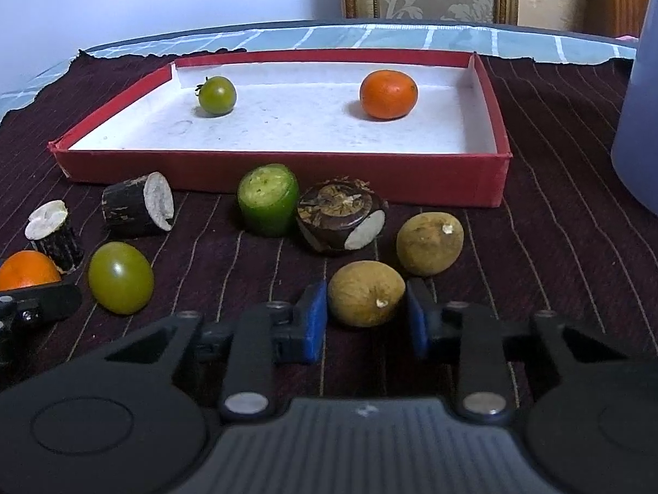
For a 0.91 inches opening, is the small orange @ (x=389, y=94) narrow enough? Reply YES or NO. NO
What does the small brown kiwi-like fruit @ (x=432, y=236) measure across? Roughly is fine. 1 inch
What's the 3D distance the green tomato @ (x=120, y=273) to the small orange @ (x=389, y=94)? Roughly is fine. 9 inches
